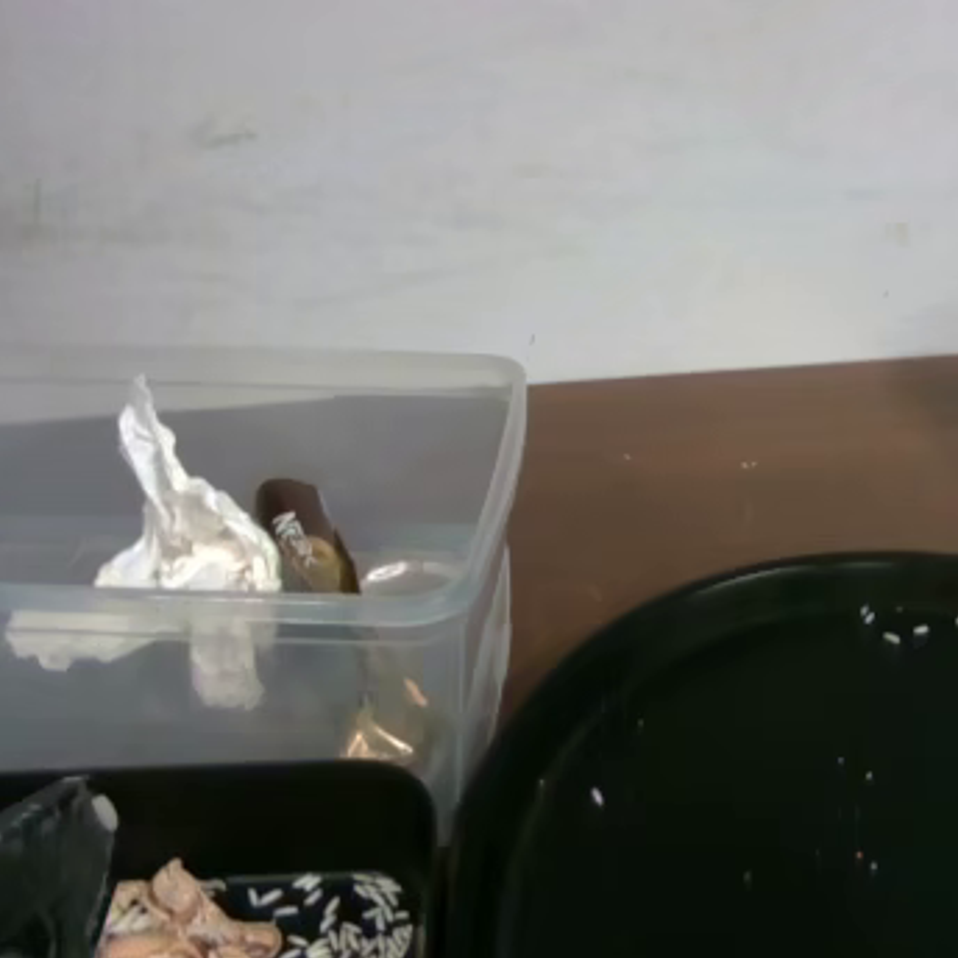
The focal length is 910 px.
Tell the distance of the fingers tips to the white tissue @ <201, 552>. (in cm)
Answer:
29.0cm.
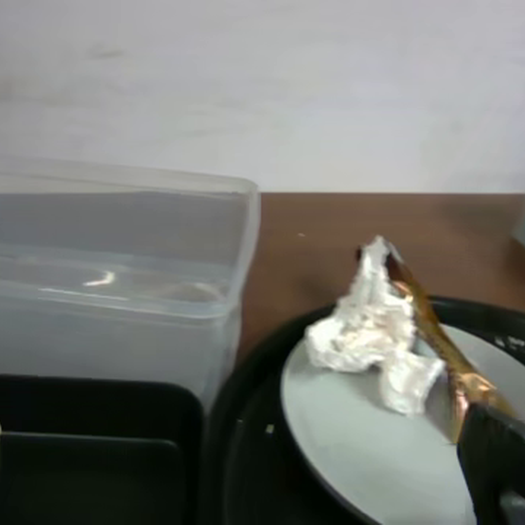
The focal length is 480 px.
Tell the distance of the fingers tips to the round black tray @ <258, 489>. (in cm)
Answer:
20.0cm.
